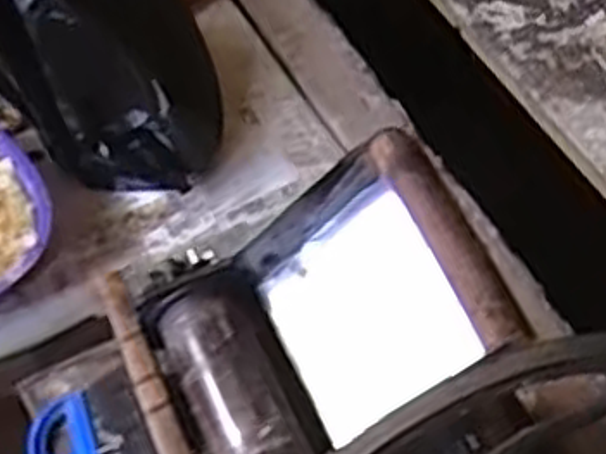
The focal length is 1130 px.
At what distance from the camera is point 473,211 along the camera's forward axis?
3.527 feet

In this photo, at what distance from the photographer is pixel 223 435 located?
685mm

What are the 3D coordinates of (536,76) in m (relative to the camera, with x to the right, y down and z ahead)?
(0.241, -0.155, 1.160)

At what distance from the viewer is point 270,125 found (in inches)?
46.84

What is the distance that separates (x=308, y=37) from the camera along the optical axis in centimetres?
127.8

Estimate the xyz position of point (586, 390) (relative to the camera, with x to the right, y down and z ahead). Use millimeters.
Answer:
(162, 94, 639)

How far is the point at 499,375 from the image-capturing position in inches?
21.98

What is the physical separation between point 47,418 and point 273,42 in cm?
51.8

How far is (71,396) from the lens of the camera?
3.154 feet

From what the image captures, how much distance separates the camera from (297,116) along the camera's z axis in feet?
3.952

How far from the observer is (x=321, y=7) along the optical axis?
1.326 metres

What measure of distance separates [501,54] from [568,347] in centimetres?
65.7

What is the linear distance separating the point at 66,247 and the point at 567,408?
2.026 feet

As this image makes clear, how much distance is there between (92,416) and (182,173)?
28.0cm

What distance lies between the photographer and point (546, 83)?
1.154 metres

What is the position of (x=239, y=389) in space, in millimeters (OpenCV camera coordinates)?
(-40, 101, 702)
